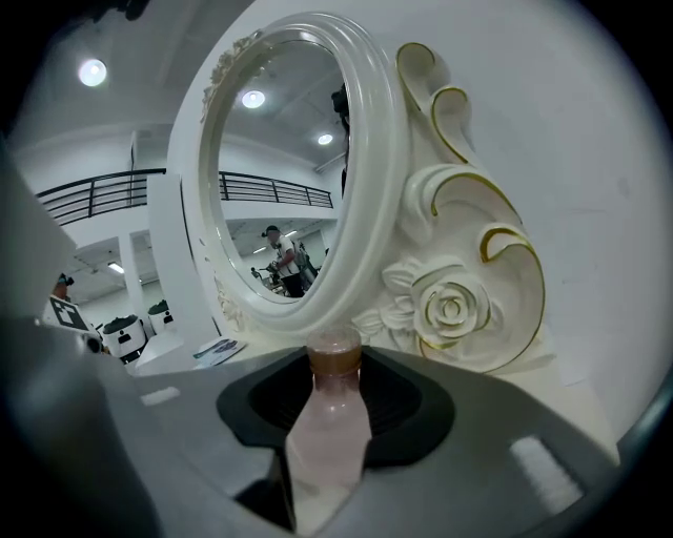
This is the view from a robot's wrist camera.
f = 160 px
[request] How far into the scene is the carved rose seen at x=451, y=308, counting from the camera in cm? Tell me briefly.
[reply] 10.2 cm.
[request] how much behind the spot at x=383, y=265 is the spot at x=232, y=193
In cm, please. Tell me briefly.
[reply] I'd say 295.5 cm.
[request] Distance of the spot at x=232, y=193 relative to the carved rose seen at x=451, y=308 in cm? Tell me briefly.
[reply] They're about 424.6 cm apart.
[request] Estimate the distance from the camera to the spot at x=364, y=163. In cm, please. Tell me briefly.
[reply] Looks like 11.3 cm.
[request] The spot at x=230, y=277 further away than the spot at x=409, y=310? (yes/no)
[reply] yes
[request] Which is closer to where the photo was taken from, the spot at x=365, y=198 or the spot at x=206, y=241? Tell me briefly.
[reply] The spot at x=365, y=198 is nearer the lens.
